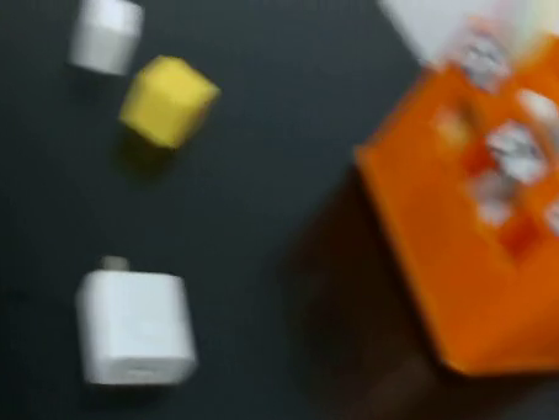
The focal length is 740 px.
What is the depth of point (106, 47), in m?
0.51
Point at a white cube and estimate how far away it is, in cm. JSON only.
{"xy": [134, 325], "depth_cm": 38.5}
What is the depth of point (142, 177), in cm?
48.0
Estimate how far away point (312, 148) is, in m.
0.57
